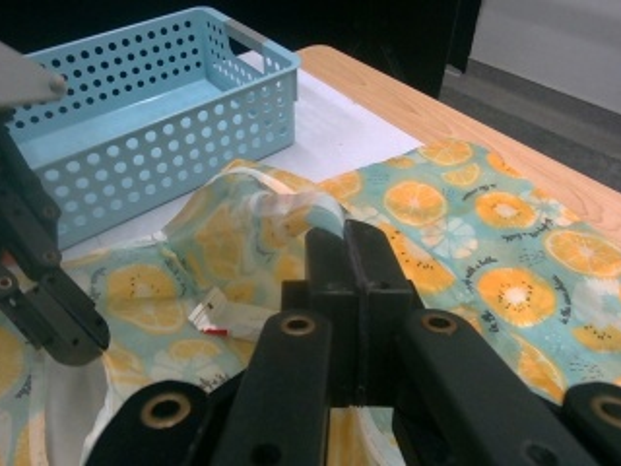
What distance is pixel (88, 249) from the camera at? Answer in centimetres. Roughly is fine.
Roughly 34 cm.

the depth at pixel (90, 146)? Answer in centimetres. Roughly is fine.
Roughly 30 cm.

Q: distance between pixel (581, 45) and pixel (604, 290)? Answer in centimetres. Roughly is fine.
Roughly 151 cm.

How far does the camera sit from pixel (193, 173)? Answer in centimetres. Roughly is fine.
Roughly 37 cm.

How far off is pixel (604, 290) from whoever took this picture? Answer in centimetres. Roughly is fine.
Roughly 27 cm.

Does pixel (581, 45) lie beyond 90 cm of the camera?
Yep.

